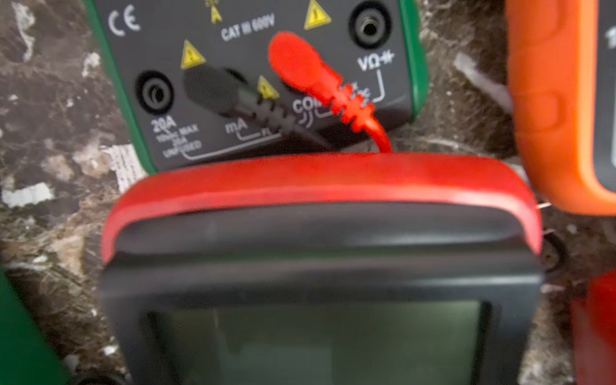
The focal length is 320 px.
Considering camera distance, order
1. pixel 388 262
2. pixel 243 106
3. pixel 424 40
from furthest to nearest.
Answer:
pixel 424 40, pixel 243 106, pixel 388 262

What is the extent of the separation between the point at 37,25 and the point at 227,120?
8.0cm

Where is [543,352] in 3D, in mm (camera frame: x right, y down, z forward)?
(86, 54, 108)

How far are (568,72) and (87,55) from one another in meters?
0.134

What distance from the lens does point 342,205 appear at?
0.055 metres

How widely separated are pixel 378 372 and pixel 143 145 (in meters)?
0.076

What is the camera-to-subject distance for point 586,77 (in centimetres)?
6.0

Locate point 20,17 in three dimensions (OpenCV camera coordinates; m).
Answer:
(-0.091, -0.052, 0.112)

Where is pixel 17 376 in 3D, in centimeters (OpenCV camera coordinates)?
(-9.3, 5.5, 10.7)

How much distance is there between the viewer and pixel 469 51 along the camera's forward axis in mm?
98

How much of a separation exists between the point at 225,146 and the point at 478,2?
8.4cm

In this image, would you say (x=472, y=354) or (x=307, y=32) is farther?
(x=307, y=32)

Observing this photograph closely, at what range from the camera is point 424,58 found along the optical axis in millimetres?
79

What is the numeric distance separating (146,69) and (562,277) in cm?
14.0

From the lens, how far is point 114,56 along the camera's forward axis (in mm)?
85

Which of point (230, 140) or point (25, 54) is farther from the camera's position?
point (25, 54)

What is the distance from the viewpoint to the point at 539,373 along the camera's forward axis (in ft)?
0.360

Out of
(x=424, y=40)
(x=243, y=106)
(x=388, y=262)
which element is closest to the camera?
(x=388, y=262)

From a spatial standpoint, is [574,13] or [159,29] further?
[159,29]

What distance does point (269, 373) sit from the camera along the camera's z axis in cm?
6.3

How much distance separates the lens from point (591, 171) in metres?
0.064

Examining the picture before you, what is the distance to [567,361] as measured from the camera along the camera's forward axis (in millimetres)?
108

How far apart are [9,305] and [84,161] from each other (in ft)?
0.174
